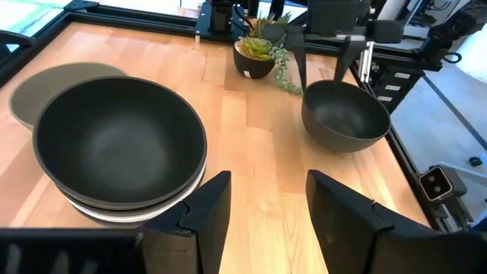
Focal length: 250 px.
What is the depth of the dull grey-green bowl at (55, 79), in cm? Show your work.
Real span ≈ 13.9 cm
Opposite edges: (12, 114), (99, 63)
Span in pixels = √((99 - 12)² + (114 - 63)²) = 101 px
Depth = focal length × real span / span in pixels = 250 × 13.9 / 101 = 34.4 cm
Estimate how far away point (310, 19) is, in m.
0.326
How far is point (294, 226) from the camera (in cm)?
34.2
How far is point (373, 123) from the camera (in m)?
0.431
